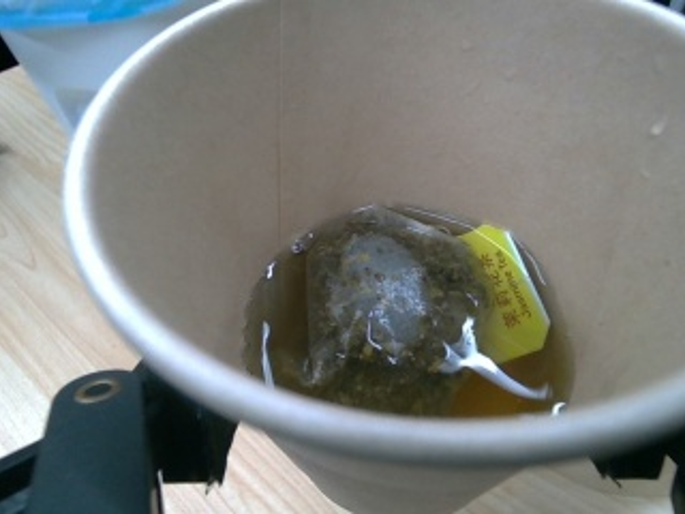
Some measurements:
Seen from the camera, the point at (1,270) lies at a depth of thirty-two centimetres.
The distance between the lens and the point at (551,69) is nine centimetres.
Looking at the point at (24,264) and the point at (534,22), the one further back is the point at (24,264).
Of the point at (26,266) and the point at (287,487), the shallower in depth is the point at (287,487).
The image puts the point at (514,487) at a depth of twenty-one centimetres.
